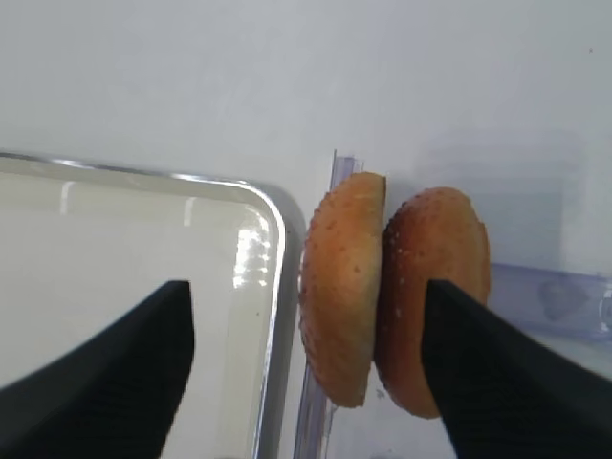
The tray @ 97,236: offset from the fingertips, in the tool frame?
Left: 12.6cm, down: 4.8cm, forward: 15.3cm
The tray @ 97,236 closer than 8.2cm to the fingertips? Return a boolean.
False
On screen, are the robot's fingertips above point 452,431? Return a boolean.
True
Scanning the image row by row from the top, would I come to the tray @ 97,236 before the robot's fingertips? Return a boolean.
True
